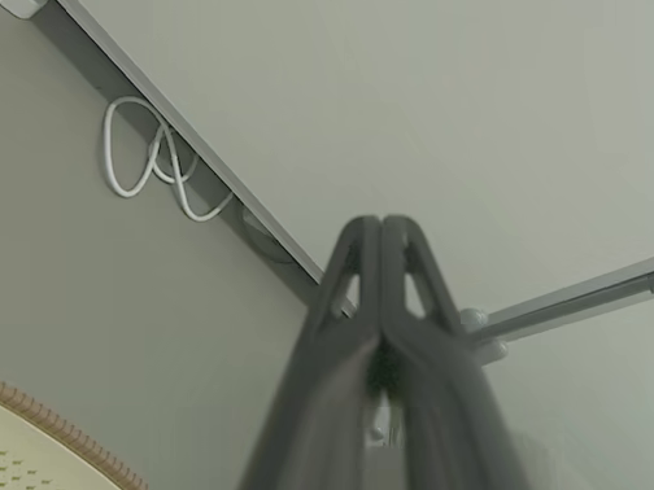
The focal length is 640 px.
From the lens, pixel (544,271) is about 85.2 centimetres away.
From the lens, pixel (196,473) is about 71.0 centimetres away.
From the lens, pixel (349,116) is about 73.9 centimetres away.
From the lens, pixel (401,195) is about 80.4 centimetres away.
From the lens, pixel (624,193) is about 74.7 centimetres away.
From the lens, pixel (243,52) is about 70.9 centimetres away.
